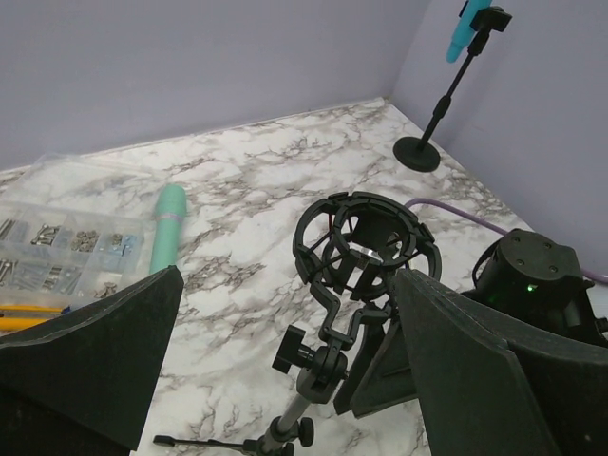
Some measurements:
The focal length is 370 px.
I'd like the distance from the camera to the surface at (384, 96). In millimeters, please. 1003 mm
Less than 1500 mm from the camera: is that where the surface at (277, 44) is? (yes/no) yes
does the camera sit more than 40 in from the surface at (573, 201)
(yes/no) no
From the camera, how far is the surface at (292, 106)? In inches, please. 33.1 in
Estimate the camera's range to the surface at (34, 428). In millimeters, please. 69 mm
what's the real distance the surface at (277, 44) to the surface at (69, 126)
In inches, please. 15.4 in
